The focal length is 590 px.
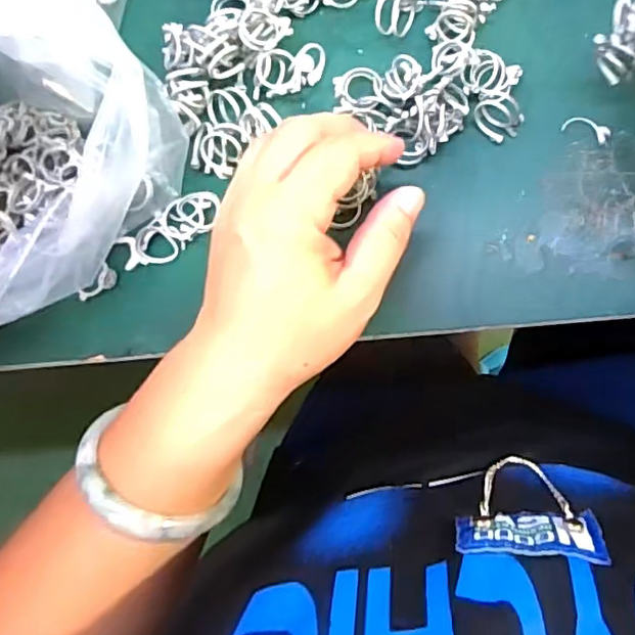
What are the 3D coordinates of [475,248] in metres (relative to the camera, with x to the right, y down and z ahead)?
(0.088, -0.038, 0.312)

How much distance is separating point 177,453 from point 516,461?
0.472 feet

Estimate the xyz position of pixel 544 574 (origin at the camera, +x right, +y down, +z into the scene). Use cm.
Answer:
(7.7, 8.2, 20.3)

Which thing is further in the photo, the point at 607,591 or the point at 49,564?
the point at 49,564

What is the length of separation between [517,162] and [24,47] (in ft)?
0.815

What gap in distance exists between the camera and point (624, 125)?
289mm

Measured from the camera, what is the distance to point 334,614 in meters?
0.208

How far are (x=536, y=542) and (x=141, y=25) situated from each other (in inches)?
13.72

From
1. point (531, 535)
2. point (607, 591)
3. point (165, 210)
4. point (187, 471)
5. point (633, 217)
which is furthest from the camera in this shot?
point (165, 210)

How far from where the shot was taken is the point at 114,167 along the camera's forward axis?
29.5cm

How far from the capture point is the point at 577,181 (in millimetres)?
296

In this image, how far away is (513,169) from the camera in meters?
0.304

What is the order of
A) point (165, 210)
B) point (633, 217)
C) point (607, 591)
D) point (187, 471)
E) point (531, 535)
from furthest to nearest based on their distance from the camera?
point (165, 210) > point (633, 217) > point (187, 471) > point (531, 535) > point (607, 591)

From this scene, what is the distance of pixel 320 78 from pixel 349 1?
49 millimetres

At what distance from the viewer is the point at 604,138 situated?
290 millimetres

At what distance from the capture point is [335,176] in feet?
0.763

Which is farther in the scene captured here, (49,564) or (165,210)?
(165,210)

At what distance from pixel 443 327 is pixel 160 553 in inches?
6.19

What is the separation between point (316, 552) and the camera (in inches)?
9.27

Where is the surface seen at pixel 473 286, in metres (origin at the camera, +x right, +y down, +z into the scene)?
(0.086, -0.018, 0.312)

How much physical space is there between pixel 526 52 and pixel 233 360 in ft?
0.754

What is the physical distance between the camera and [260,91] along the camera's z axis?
0.331m

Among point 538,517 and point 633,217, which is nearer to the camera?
point 538,517
